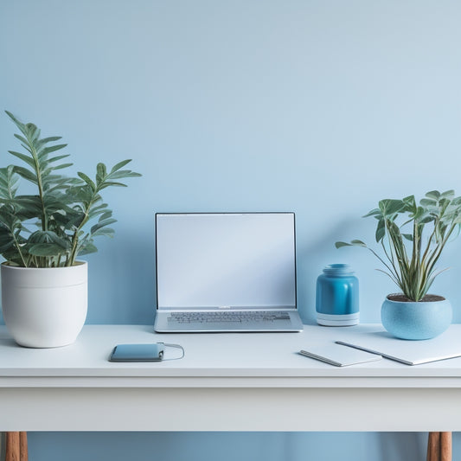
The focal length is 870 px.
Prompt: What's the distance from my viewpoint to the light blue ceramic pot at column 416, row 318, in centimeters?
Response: 184.1 cm

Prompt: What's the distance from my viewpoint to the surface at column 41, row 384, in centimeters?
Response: 167.2 cm

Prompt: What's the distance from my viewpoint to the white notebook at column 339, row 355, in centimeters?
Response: 172.4 cm

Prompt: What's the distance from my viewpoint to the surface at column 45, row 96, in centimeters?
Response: 205.4 cm

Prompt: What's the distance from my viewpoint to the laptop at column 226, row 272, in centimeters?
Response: 202.1 cm

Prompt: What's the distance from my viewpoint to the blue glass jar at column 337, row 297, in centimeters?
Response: 199.2 cm

